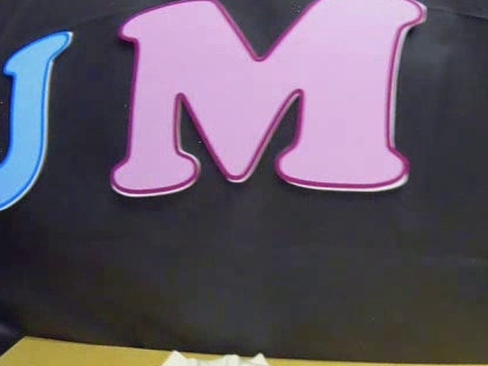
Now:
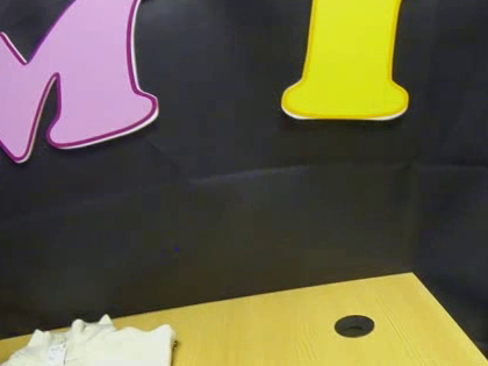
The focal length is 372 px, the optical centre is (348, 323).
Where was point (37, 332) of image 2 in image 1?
[176, 354]
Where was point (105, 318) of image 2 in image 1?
[260, 358]
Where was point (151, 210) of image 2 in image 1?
[360, 271]
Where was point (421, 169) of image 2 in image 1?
out of view
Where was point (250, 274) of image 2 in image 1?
[426, 346]
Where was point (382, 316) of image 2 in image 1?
out of view
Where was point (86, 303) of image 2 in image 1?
[245, 339]
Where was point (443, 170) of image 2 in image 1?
out of view
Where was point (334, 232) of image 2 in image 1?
out of view
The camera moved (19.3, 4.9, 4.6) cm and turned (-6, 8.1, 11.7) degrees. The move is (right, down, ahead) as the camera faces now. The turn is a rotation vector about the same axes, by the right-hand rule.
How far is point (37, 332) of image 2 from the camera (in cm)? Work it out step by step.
In image 1: (176, 354)
Lens distortion: too large to triangulate
Depth ≈ 48.8 cm
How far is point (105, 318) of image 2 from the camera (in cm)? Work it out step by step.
In image 1: (260, 358)
Lens distortion: too large to triangulate
Depth ≈ 52.9 cm
